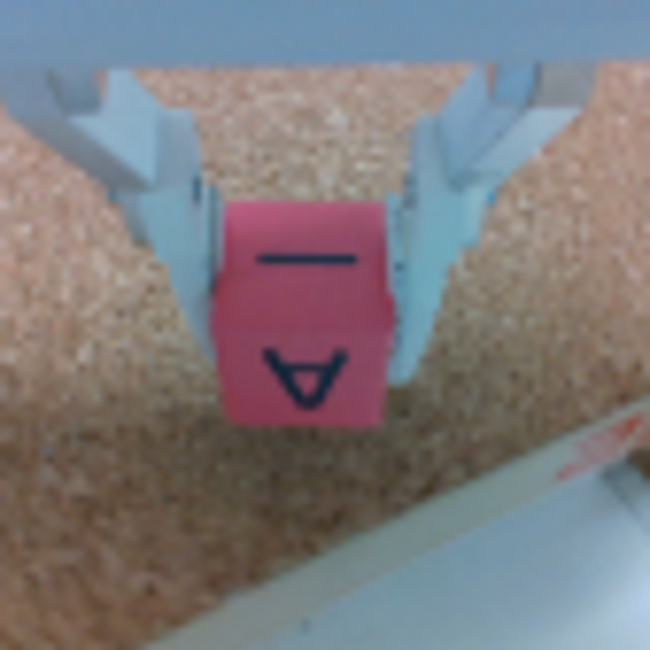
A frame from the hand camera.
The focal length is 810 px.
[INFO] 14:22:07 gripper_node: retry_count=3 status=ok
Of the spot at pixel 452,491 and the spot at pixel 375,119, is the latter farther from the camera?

yes

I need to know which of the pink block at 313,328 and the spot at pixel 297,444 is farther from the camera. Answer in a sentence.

The spot at pixel 297,444 is further.

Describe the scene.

Two pale gripper fingers hold a pink block with dark markings above a speckled, cork-like surface. At the bottom right is part of a pale object with a straight rim and some red markings.

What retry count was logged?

3 retries

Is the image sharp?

No, the image is rather blurry and looks low in resolution.

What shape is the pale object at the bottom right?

It has a long, straight edge that runs diagonally across the corner.

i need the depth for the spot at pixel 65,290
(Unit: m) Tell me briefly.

Roughly 0.226 m from the viewpoint.

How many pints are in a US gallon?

8 pints

